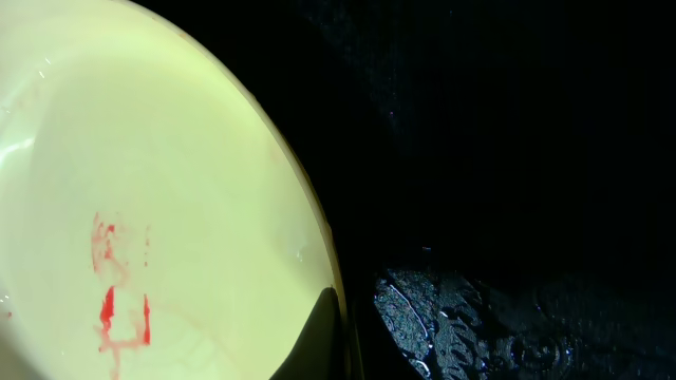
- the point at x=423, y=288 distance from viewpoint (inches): 4
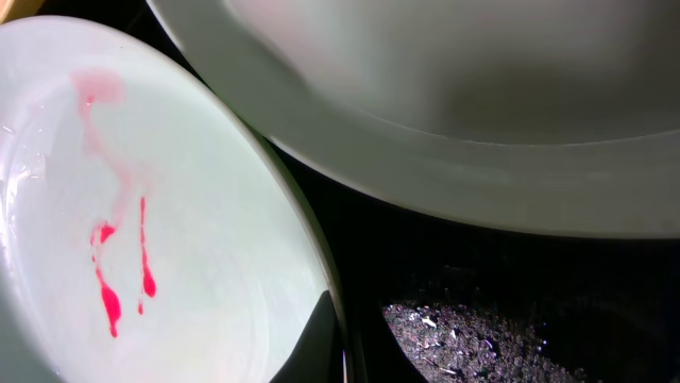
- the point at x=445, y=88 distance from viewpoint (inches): 3
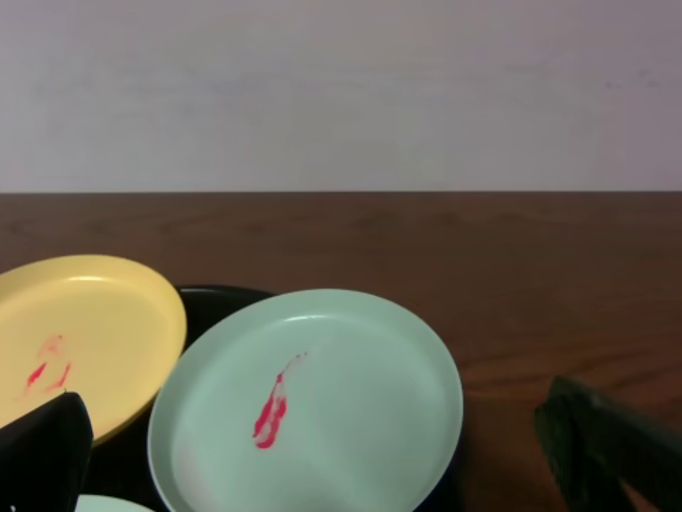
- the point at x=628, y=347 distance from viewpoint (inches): 14
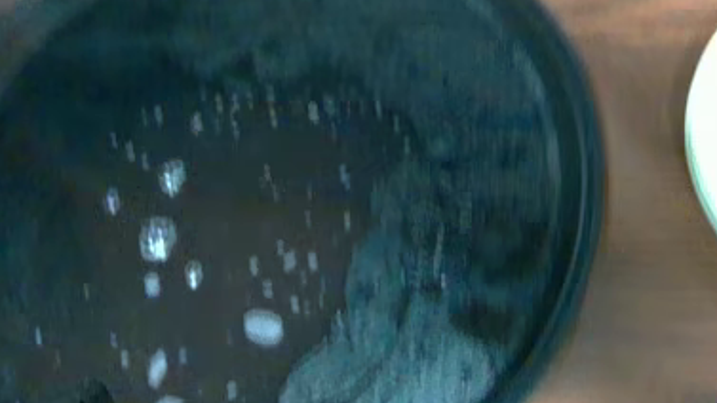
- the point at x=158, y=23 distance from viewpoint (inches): 14
